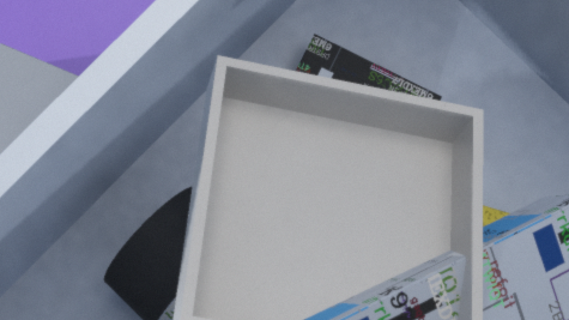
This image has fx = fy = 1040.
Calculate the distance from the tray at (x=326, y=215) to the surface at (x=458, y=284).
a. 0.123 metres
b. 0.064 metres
b
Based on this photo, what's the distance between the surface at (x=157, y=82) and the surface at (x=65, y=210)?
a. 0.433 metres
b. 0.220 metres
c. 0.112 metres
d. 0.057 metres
c
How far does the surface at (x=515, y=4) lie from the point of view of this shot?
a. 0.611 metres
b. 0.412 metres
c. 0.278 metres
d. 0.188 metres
a
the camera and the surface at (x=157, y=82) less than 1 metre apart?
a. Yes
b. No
a
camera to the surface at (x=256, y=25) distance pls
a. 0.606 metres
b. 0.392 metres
a
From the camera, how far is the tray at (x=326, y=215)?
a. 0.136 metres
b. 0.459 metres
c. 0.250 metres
b
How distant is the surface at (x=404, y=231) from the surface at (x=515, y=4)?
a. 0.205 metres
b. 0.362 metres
a
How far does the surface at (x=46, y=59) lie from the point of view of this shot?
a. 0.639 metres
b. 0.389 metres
a
